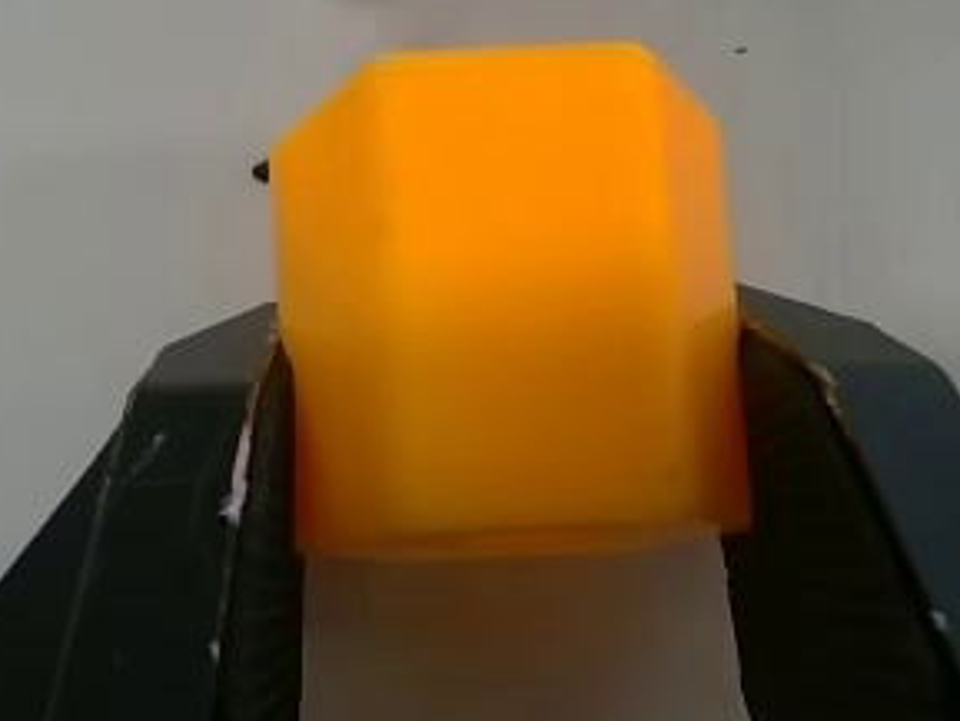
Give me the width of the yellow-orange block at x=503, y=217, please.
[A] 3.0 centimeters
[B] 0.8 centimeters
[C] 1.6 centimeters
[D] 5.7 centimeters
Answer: A
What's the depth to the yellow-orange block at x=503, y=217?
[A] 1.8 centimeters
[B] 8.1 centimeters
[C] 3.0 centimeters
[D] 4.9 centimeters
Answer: B
